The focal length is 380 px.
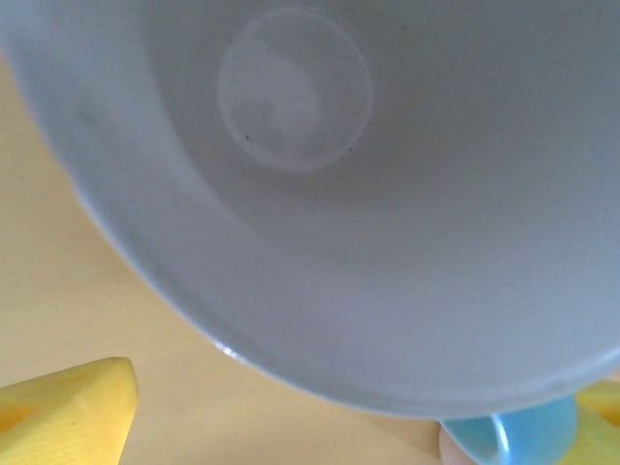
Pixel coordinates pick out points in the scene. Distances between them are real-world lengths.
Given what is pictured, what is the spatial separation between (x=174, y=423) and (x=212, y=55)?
5.11 inches

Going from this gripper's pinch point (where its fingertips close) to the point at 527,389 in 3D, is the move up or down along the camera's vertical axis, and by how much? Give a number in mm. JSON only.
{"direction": "up", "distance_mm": 18}

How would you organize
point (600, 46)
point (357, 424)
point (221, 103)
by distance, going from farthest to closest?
point (357, 424)
point (221, 103)
point (600, 46)

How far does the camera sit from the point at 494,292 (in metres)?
0.05

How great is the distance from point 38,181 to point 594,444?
146mm

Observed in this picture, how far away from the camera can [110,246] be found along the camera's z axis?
0.12m

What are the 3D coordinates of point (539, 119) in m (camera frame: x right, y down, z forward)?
(0.046, -0.022, 0.073)

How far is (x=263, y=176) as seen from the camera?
0.357ft

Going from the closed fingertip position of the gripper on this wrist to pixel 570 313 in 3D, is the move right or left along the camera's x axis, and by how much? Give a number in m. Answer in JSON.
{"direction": "right", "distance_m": 0.033}

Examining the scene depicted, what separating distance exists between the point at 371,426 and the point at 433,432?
0.03 meters

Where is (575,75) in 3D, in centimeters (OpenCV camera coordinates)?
(4.9, -2.9, 6.8)

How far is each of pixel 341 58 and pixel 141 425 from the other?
0.485 ft

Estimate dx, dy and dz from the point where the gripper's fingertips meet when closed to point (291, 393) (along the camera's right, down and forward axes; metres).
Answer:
(-0.006, 0.029, 0.059)

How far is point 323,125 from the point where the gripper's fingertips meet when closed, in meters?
0.08

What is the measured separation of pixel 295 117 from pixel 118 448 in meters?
0.10

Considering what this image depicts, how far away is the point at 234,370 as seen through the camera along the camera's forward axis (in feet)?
0.47

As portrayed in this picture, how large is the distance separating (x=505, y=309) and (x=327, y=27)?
0.337 ft

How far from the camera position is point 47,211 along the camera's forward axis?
4.60 inches

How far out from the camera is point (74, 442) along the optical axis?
7.0 centimetres

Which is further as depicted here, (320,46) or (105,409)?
(320,46)

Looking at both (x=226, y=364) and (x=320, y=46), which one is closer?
(x=320, y=46)

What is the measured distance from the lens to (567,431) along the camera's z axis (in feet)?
0.21

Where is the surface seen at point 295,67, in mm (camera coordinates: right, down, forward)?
(-3, -52, 119)

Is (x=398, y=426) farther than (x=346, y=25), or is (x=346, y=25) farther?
(x=398, y=426)

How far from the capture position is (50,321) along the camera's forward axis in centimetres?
12.4

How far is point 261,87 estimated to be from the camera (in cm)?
11.7

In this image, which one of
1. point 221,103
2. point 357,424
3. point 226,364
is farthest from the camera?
point 357,424
